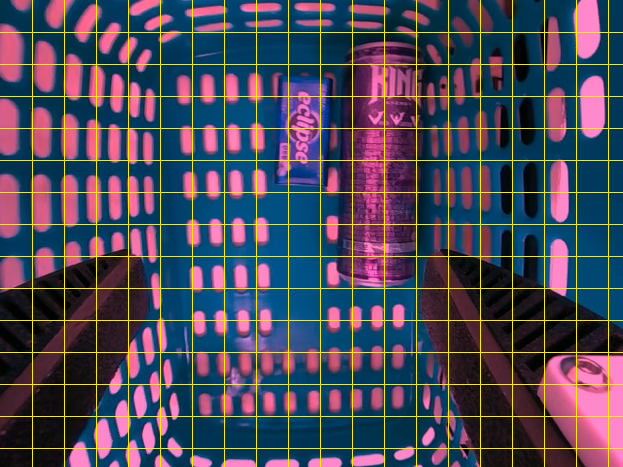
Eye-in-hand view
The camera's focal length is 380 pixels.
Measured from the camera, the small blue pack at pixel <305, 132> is 27.3 centimetres away.
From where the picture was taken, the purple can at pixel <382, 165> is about 24.7 centimetres away.
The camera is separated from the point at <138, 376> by 24.9 centimetres.
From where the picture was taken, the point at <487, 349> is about 7.6 centimetres away.
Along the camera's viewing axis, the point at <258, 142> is 29.6 centimetres out.
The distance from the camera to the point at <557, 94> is 15.9 centimetres.
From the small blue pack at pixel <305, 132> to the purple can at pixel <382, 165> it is 6.4 centimetres.
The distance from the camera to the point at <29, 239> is 16.8 centimetres.
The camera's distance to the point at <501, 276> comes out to 10.0 centimetres.
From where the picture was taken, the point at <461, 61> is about 22.9 centimetres away.
